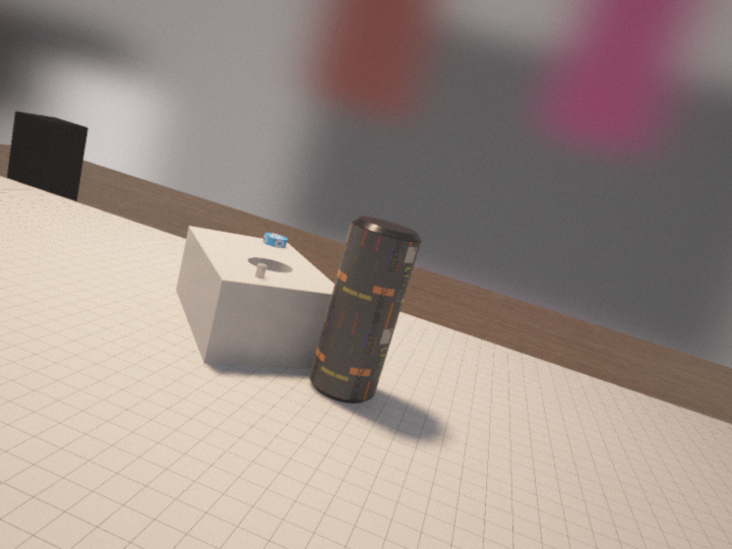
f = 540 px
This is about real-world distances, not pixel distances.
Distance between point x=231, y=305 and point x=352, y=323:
9 cm
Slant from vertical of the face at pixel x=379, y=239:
1 deg
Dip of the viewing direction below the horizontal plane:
13 deg
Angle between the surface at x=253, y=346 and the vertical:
0 deg
